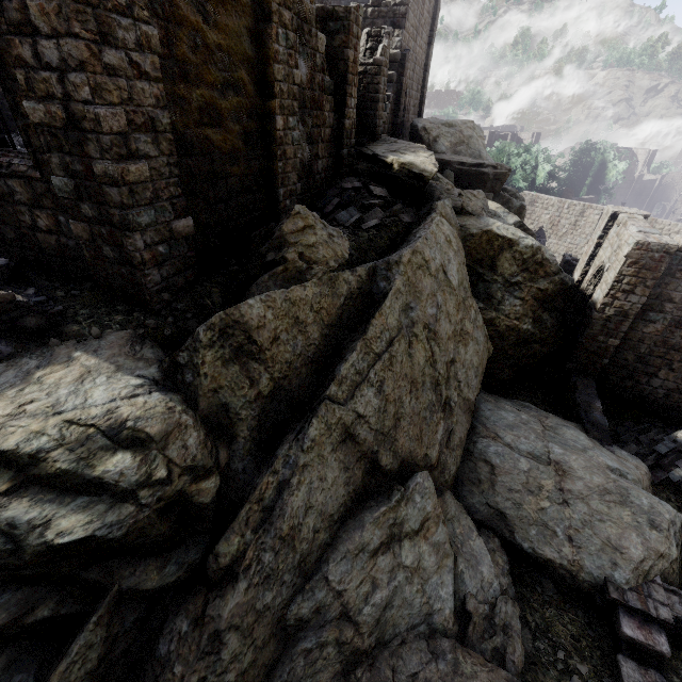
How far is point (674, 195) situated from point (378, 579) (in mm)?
97904

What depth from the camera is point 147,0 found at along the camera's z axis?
5.07 m

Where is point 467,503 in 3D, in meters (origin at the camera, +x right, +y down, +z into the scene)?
(3.77, 4.85, 10.17)

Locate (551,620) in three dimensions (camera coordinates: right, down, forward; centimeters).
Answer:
(504, 670, 817)

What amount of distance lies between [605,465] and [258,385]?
10950 millimetres

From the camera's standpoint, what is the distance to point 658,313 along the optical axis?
44.1 ft

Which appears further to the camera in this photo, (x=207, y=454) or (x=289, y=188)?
(x=289, y=188)

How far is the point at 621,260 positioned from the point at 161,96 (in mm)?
15499

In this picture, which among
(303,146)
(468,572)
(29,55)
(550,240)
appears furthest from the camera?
(550,240)

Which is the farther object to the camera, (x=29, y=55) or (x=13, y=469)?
(x=29, y=55)

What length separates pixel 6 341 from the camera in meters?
5.14

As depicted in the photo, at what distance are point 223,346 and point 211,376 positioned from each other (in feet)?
1.68

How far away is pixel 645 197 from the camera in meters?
71.6

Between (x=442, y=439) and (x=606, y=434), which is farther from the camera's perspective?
(x=606, y=434)

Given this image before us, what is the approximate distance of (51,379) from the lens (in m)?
4.78

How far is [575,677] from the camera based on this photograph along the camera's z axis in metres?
7.28

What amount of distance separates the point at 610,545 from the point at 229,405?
32.9 ft

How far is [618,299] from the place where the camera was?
1347cm

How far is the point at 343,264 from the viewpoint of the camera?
828 cm

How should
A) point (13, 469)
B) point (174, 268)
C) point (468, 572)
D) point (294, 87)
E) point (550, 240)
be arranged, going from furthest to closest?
point (550, 240), point (294, 87), point (468, 572), point (174, 268), point (13, 469)

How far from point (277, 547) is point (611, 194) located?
70434mm

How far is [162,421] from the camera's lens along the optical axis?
4.62 meters

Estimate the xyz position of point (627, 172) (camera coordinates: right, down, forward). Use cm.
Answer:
(5737, -3387, 6838)
